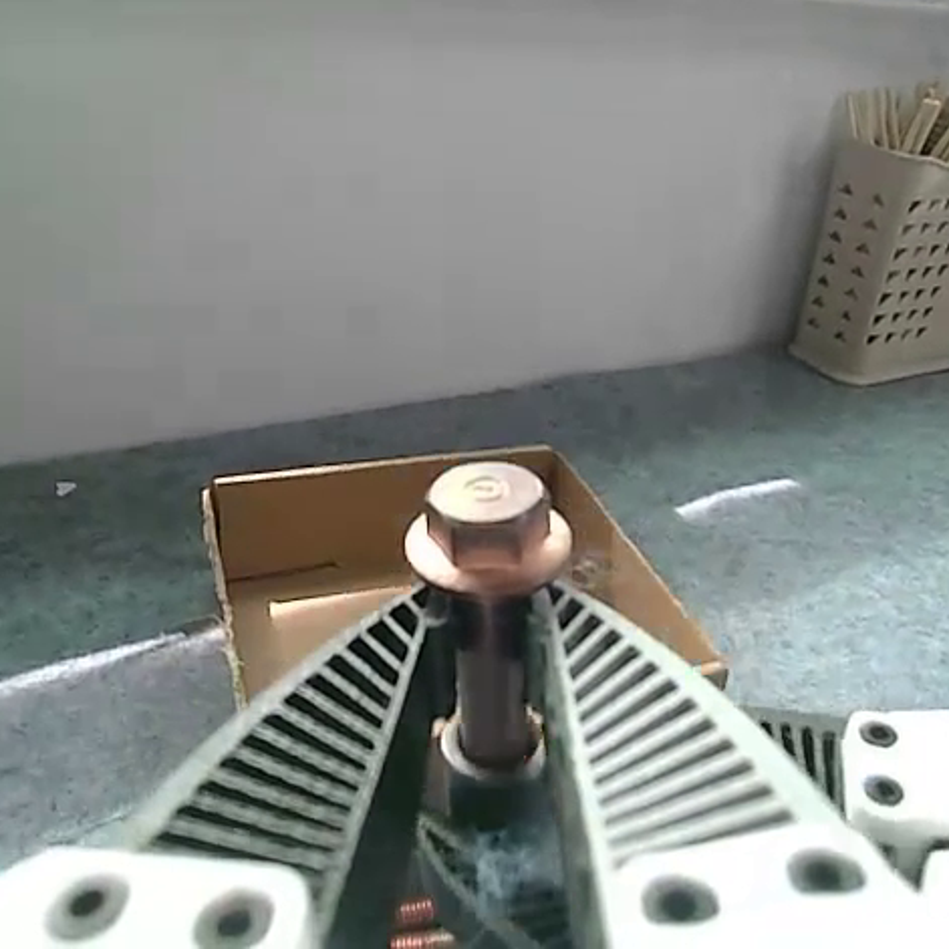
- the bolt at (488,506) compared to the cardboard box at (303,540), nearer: The bolt
